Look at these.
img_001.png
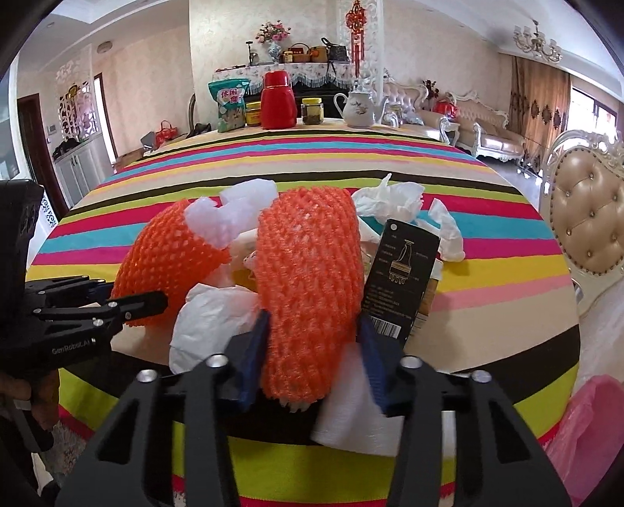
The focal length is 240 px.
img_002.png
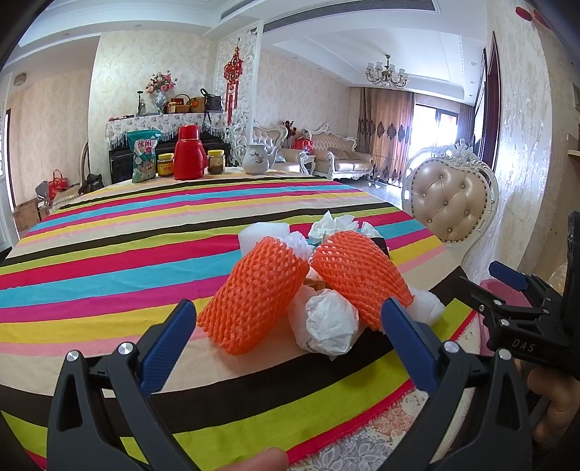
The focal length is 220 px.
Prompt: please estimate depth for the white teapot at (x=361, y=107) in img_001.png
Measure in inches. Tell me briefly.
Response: About 28.9 inches.

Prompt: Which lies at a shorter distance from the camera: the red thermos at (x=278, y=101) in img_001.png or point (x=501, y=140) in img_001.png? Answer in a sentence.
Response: I'd say the red thermos at (x=278, y=101) in img_001.png.

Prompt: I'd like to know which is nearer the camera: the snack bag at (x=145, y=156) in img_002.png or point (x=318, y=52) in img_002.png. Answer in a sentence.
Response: It looks like the snack bag at (x=145, y=156) in img_002.png is nearer.

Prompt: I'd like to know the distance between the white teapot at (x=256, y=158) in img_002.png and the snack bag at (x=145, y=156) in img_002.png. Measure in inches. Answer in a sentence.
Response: My estimate is 20.2 inches.

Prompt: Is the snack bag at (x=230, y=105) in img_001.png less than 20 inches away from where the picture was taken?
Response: no

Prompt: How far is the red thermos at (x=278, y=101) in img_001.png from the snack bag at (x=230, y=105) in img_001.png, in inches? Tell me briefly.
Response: Approximately 9.0 inches.

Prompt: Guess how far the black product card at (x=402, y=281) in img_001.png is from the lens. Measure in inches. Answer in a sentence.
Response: The black product card at (x=402, y=281) in img_001.png sits about 5.7 inches away.

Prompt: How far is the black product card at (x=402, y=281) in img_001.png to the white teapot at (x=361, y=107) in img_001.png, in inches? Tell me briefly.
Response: Close to 32.2 inches.

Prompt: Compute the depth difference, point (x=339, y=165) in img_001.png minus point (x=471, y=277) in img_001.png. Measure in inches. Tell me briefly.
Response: About 9.9 inches.

